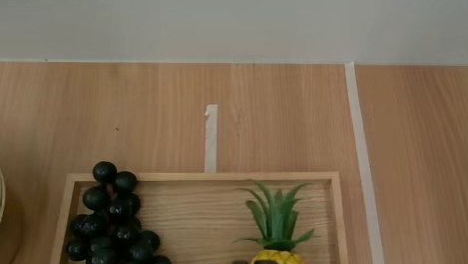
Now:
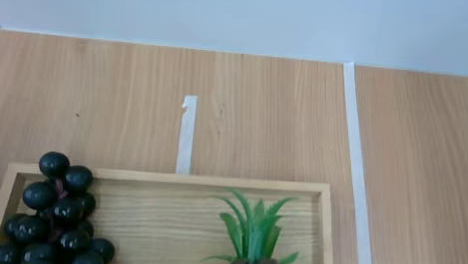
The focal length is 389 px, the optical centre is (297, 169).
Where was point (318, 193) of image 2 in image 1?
[329, 180]
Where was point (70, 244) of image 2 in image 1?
[124, 236]
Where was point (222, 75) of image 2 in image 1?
[237, 84]
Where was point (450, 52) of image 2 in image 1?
[441, 45]
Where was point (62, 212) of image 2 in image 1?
[115, 210]
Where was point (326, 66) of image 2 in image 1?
[329, 67]
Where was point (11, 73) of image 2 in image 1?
[59, 98]
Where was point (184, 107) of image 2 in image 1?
[206, 115]
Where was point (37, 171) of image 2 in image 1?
[91, 179]
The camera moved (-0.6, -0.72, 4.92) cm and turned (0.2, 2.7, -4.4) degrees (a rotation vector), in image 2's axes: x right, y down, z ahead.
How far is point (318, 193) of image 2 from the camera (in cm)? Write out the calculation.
Same point in image 1: (329, 180)
Lens distortion: small
Corrected for the turn = (329, 180) rotated by (-0.2, -2.7, 4.4) degrees = (310, 183)
Shift in y = 183 − 193 = -10 px
Pixels from centre = 183 − 169 = 14 px
Depth = (focal length × move down − pixels from centre × move ahead) ÷ shift = (389 × (-0.72) − 14 × 4.92) ÷ (-10) = (-280.08 − 68.88) ÷ (-10) = -348.96 ÷ (-10) = 34.9 cm
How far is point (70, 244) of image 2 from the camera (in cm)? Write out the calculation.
Same point in image 1: (124, 236)
Lens distortion: small
Corrected for the turn = (124, 236) rotated by (-0.2, -2.7, 4.4) degrees = (97, 224)
Shift in x = 97 − 70 = 27 px
Pixels from centre = 97 − 297 = -200 px
Depth = (focal length × move right − pixels from centre × move ahead) ÷ shift = (389 × (-0.6) − (-200) × 4.92) ÷ 27 = (-233.4 − (-984)) ÷ 27 = 750.6 ÷ 27 = 27.8 cm
